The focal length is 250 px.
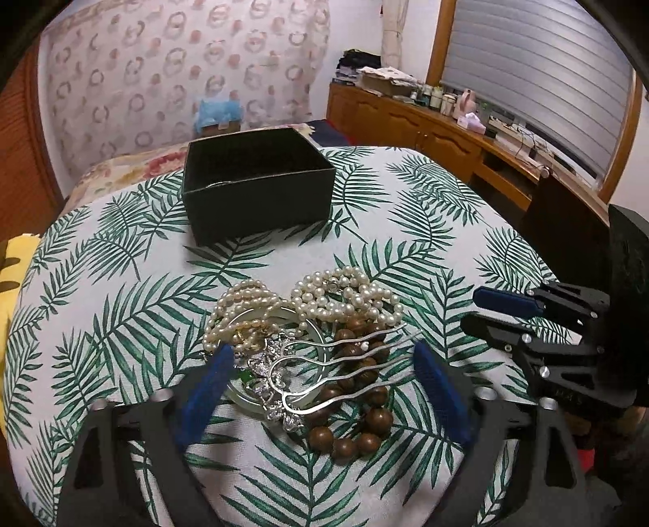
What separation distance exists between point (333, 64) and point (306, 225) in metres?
2.301

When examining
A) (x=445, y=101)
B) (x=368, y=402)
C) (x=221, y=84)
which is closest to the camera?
(x=368, y=402)

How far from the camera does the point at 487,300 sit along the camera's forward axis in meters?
0.159

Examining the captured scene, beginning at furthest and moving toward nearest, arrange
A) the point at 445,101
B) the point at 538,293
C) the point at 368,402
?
1. the point at 445,101
2. the point at 538,293
3. the point at 368,402

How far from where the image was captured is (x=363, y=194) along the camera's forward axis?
0.284m

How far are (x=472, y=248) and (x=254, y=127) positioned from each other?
82.60 inches

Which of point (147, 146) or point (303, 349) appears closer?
point (303, 349)

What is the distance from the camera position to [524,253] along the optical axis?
0.262m

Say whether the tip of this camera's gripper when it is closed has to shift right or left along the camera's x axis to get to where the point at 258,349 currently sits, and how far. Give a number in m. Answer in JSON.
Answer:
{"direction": "left", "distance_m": 0.040}

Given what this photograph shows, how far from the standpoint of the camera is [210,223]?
0.614 feet

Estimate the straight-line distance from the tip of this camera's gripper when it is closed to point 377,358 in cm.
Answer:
3.9

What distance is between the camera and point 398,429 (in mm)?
125

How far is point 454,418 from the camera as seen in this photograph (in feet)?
0.210

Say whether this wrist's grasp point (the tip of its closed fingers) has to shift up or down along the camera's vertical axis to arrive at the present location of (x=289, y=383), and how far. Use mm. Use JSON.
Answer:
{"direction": "down", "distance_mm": 29}

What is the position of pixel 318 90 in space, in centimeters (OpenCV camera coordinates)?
(-4.9, -165.2, 176.8)

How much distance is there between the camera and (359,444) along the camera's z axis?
0.360 ft

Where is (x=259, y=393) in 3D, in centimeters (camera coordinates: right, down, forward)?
(-3.4, 6.3, 12.0)

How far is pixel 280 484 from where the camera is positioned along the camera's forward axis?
0.097m

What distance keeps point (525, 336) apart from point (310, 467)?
5.72 inches

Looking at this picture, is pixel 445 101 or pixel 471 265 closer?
pixel 471 265

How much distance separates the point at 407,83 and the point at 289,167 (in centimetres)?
163.9

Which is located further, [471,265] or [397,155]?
[397,155]

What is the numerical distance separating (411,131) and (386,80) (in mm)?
439

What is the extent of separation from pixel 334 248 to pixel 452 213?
0.598ft

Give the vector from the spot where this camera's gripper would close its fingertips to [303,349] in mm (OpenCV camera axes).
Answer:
(-13, 12, 24)

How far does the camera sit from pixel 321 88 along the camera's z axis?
1772mm

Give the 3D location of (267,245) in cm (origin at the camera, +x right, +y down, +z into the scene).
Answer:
(-4.8, -2.6, 21.0)
